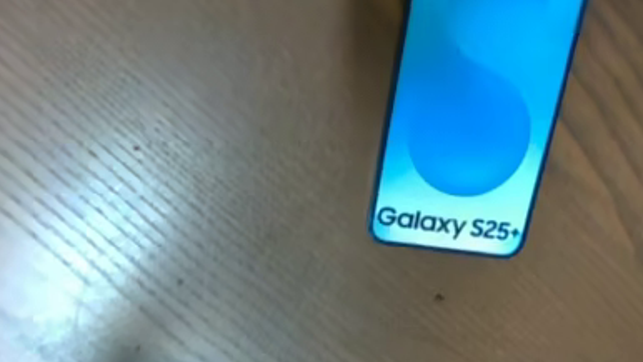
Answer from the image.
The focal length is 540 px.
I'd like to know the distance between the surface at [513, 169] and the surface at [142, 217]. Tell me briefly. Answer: Around 16.7 cm.
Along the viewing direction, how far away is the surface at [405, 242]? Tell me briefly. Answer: 24.5 cm, roughly.
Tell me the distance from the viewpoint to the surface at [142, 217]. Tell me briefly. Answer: About 24.6 cm.
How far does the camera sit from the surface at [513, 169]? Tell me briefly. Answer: Approximately 23.9 cm.
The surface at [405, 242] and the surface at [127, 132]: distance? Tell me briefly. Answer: Just about 13.0 cm.
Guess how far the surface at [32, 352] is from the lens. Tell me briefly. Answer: Depth: 25.8 cm.
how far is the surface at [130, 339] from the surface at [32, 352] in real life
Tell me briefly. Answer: About 4.6 cm, straight-line.
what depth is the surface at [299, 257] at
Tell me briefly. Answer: Around 25.3 cm.
